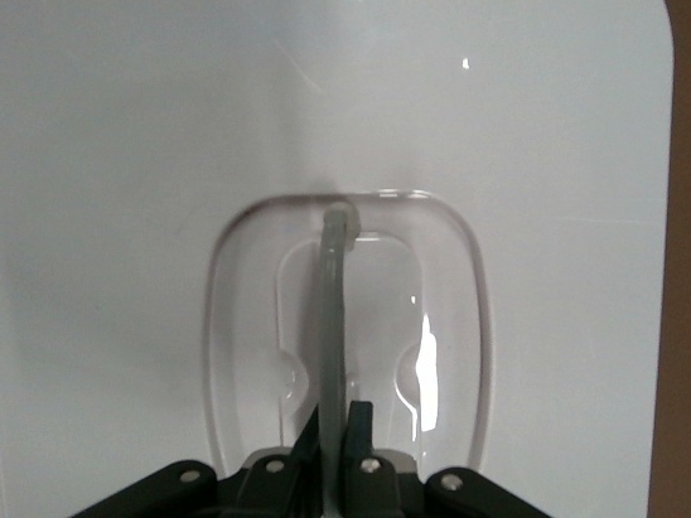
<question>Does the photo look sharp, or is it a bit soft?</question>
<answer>It looks a bit soft and slightly grainy.</answer>
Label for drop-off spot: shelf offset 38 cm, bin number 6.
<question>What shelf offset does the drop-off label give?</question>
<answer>The label gives a shelf offset of 38 cm.</answer>
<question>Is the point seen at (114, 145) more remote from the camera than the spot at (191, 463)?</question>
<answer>Yes.</answer>
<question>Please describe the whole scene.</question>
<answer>A black gripper reaches in from the bottom edge towards a glossy white surface with a rounded recess in it. A narrow grey bar runs up the middle of the recess, and a brown area shows along the right side.</answer>
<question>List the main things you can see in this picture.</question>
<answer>Black gripper, grey bar, glossy white surface with a recess, brown strip</answer>
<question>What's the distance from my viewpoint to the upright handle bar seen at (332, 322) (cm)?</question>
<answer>Around 14.8 cm.</answer>
